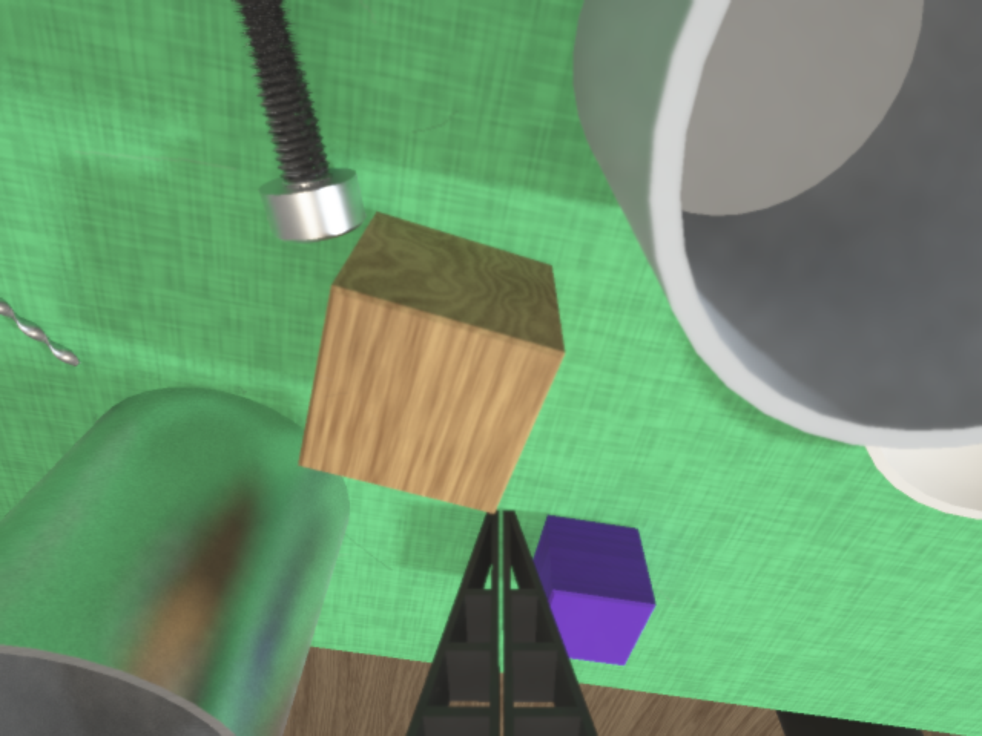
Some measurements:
* **TCP approach offset of the bolt:** 1.1 inches
* **end effector lateral offset to the cube located at x=596, y=586:** right 1.2 inches
* **the mug located at x=168, y=574 sideways distance from gripper:** left 3.0 inches
* **side shift to align with the block located at x=431, y=364:** left 0.6 inches
